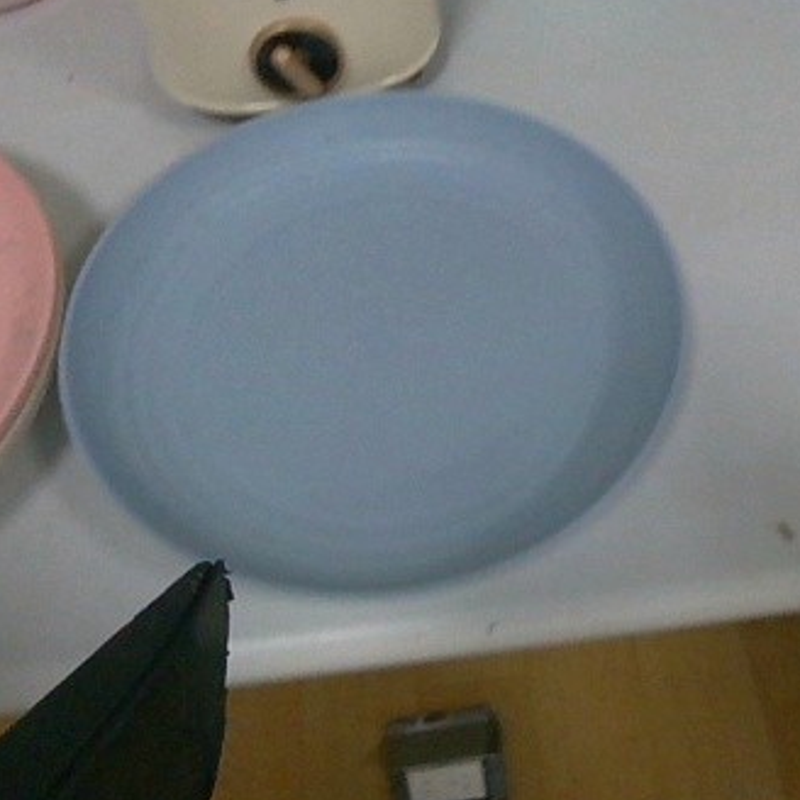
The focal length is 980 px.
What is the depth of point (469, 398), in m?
0.356
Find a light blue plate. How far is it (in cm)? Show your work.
Position in the image: (371, 345)
Edge pixels: (64, 341), (679, 341)
Apparent span = 679 − 64 = 615 px
Actual span ≈ 21.6 cm
Depth = focal length × actual span / apparent span = 980 × 21.6 / 615 = 34.4 cm
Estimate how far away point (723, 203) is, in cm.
42.4
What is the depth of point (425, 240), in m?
0.398
